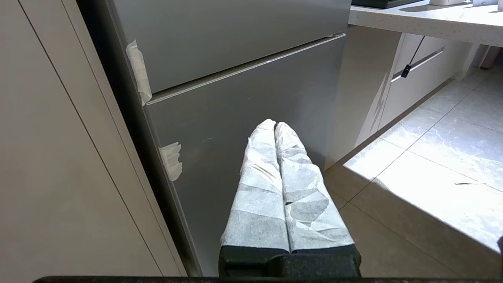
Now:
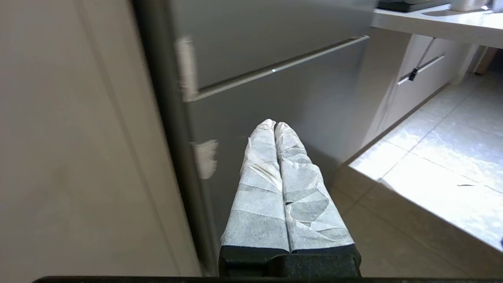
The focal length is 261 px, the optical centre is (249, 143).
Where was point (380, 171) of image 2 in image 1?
[375, 171]
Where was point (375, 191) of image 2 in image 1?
[368, 190]
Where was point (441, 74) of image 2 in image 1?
[442, 70]
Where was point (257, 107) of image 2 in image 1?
[223, 109]
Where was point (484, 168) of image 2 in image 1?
[484, 166]
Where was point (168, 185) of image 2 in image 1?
[141, 186]
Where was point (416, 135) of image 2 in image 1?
[415, 132]
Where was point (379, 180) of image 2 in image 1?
[373, 179]
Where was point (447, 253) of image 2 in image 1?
[439, 253]
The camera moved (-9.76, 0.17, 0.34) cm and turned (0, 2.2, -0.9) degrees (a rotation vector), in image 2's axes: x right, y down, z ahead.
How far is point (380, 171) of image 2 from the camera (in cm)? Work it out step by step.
Same point in image 1: (375, 171)
Lens distortion: small
Corrected for the turn = (375, 171) rotated by (0, -2.2, 0.9) degrees = (362, 172)
Parallax in x = 362 - 380 = -18 px
Pixels from centre = 362 - 249 = 113 px
Depth = (focal length * move right - pixels from centre * move ahead) / parallax = (261 * (-9.76) - 113 * 0.34) / (-18) = (-2547.36 - 38.42) / (-18) = -2585.78 / (-18) = 143.7 cm
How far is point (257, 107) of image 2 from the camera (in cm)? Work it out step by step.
Same point in image 1: (223, 109)
Lens distortion: small
Corrected for the turn = (223, 109) rotated by (0, -2.2, 0.9) degrees = (213, 108)
Parallax in x = 213 - 257 = -44 px
Pixels from centre = 213 - 249 = -36 px
Depth = (focal length * move right - pixels from centre * move ahead) / parallax = (261 * (-9.76) - (-36) * 0.34) / (-44) = (-2547.36 - (-12.24)) / (-44) = -2535.12 / (-44) = 57.6 cm
